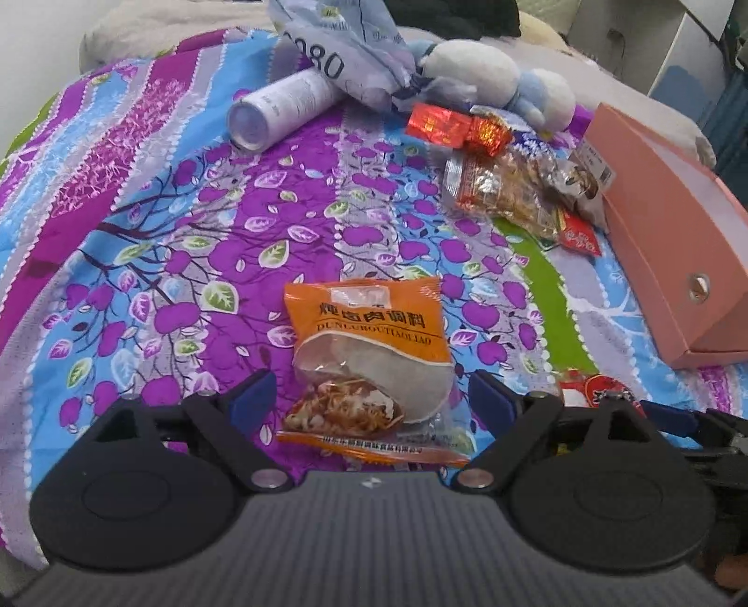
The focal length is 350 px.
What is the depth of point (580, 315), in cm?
24.6
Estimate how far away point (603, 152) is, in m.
0.329
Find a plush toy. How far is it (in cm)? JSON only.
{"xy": [538, 95], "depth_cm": 38.2}
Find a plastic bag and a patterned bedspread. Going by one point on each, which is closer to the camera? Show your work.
Plastic bag: pixel (372, 359), depth ≈ 15.2 cm
Patterned bedspread: pixel (152, 247), depth ≈ 20.0 cm
Depths: 15.2 < 20.0
Closer: plastic bag
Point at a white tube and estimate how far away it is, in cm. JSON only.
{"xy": [271, 112], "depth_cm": 27.5}
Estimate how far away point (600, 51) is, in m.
1.448
